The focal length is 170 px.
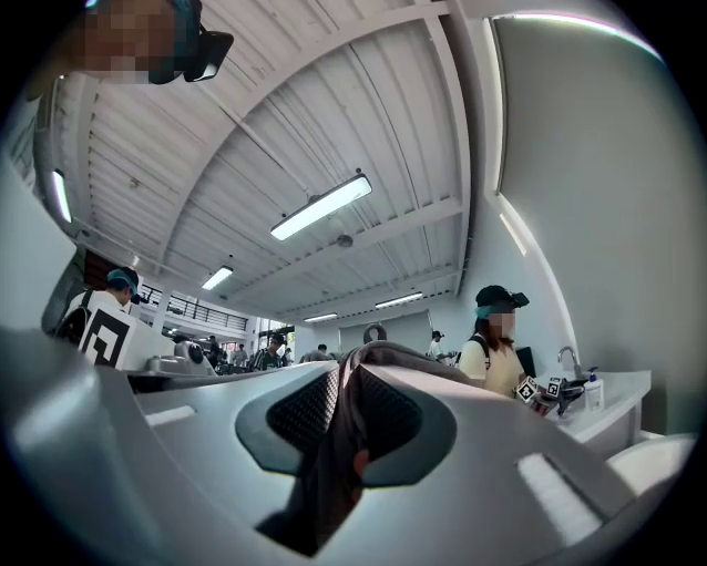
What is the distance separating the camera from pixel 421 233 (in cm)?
247.2

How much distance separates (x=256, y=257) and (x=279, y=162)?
6.218 feet

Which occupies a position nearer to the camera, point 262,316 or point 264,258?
point 264,258

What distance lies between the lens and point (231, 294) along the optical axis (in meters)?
3.751

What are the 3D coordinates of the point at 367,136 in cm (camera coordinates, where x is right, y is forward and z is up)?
(13.0, 120.1, 130.7)

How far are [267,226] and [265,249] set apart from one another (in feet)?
1.791

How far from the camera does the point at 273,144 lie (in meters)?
1.159

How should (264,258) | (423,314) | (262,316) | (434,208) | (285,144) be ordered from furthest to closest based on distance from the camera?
(423,314), (262,316), (264,258), (434,208), (285,144)

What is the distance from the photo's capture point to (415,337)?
4792 mm

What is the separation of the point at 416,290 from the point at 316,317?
107.45 inches

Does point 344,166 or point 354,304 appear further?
point 354,304

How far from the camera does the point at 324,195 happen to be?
1406 millimetres

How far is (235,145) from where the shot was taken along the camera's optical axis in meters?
1.055

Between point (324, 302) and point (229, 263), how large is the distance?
2.540m

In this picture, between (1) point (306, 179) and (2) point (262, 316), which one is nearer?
(1) point (306, 179)

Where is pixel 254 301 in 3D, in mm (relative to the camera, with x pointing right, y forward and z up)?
(-2723, 4178, -528)

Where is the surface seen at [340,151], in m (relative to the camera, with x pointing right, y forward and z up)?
(-0.115, 1.313, 1.234)

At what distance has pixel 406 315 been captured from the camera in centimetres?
485.9

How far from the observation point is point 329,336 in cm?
484.0

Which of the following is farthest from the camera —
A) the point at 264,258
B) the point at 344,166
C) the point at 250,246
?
the point at 264,258

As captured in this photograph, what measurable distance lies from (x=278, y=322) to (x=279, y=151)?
168.71 inches

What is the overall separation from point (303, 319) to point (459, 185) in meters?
4.440

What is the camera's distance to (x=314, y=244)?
97.98 inches
